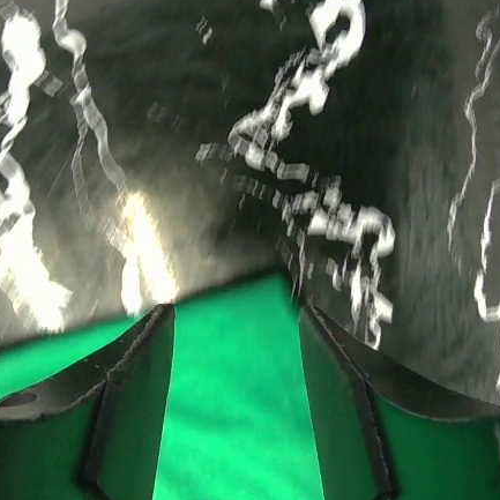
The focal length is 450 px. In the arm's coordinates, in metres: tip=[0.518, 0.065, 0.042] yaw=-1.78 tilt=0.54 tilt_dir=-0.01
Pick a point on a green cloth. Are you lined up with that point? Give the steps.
Green cloth: at (239, 457)
Spot straight below the gripper: (245, 281)
Gap right in the picture ≈ -0.003 m
Gap up in the picture ≈ -0.092 m
Picture right, in the arm's axes = (cos(yaw), sin(yaw)) = (cos(-1.78), sin(-1.78)) = (-0.208, -0.978)
Picture up, in the arm's axes = (-sin(yaw), cos(yaw)) = (0.978, -0.208)
Move = gap right * picture right + gap up * picture up = -0.003 * (-0.208, -0.978) + (-0.092) * (0.978, -0.208) = (-0.089, 0.022) m
Target = tip + move = (0.518, 0.065) + (-0.089, 0.022) = (0.429, 0.087) m
Distance to move = sqrt((-0.089)^2 + 0.022^2) = 0.092 m
Lined up (within 0.02 m)? 0.092 >= 0.02, so no
